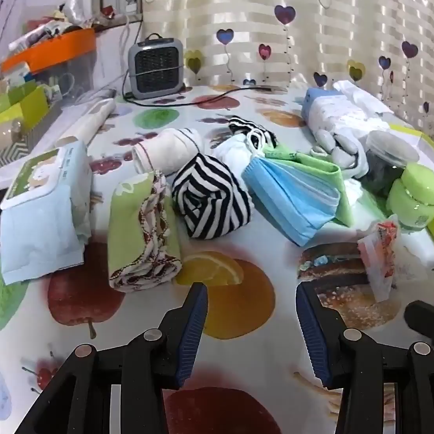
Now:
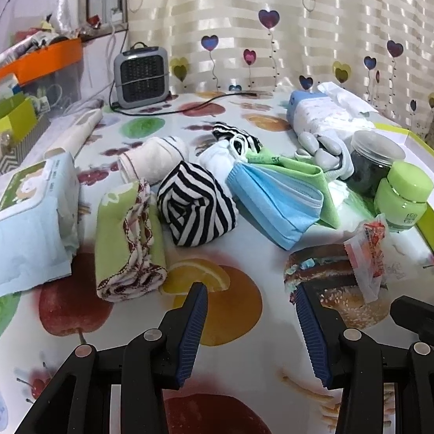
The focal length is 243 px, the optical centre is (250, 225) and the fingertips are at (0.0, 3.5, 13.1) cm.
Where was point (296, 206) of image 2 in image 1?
[312, 203]
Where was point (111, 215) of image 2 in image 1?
[126, 205]
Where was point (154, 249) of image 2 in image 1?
[170, 241]
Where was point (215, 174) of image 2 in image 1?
[231, 167]
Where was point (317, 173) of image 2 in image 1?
[334, 171]
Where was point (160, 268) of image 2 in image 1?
[175, 259]
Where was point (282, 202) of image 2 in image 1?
[299, 199]
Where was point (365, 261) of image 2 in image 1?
[377, 261]
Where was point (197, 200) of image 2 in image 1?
[213, 193]
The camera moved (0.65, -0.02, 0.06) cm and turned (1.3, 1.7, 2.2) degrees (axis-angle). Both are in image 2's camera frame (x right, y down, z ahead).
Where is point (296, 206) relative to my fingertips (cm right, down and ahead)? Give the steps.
Match in image 1: (312, 203)
Lens distortion: small
Corrected for the turn = (312, 203) rotated by (-1.3, -1.7, -2.2) degrees = (303, 206)
Parallax in x = 303 − 296 = 7 px, too small to triangulate
Depth ≈ 18.5 cm
Right of the camera = (x − centre x) × depth ÷ focal length = (296 − 250) × 18.5 ÷ 243 = 3.5 cm
Down from the camera = (y − centre y) × depth ÷ focal length = (206 − 225) × 18.5 ÷ 243 = -1.4 cm
Offset = (right, down, depth) − fingertips = (3.5, -1.4, 18.5) − (0.0, 3.5, 13.1) = (3.5, -4.9, 5.4) cm
Would the fingertips close on that exact spot? no
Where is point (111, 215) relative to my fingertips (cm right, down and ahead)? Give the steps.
Match in image 1: (126, 205)
Lens distortion: too large to triangulate
Depth ≈ 17.7 cm
Right of the camera ≈ -11.5 cm
Down from the camera ≈ -0.9 cm
Offset = (right, down, depth) − fingertips = (-11.5, -0.9, 17.7) − (0.0, 3.5, 13.1) = (-11.5, -4.4, 4.6) cm
Would the fingertips close on that exact spot? no
